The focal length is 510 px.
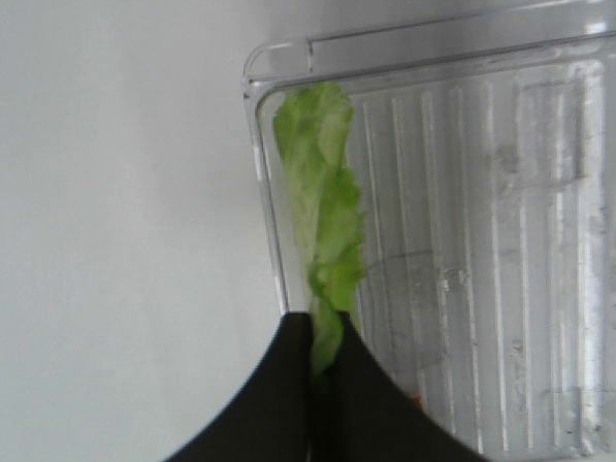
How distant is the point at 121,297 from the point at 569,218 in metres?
0.186

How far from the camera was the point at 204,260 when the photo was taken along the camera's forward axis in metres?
0.212

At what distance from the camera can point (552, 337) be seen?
8.61 inches

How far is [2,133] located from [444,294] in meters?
0.188

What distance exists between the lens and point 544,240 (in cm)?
20.7

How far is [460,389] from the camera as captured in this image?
0.226 meters

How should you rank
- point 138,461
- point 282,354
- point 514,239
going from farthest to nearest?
point 138,461 → point 514,239 → point 282,354

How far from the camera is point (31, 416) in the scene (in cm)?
23.3

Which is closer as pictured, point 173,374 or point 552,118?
point 552,118

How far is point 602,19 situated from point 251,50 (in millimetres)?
128

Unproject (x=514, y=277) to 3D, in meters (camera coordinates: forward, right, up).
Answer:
(0.212, 0.085, -0.019)

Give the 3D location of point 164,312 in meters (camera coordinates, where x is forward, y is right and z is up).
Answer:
(0.219, -0.061, -0.035)

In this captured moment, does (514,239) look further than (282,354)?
Yes

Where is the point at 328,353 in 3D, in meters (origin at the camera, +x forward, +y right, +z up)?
(0.097, 0.004, -0.023)

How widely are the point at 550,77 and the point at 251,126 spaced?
4.48 inches

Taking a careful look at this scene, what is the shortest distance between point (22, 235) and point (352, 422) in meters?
0.185

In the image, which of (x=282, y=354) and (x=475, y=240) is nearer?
(x=282, y=354)

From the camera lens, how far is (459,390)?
22.6 centimetres

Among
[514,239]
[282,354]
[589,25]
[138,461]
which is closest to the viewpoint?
[282,354]

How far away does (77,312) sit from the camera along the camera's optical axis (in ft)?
0.719

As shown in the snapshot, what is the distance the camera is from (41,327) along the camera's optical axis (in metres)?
0.221

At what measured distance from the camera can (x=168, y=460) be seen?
0.215 ft

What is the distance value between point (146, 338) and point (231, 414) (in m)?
0.157
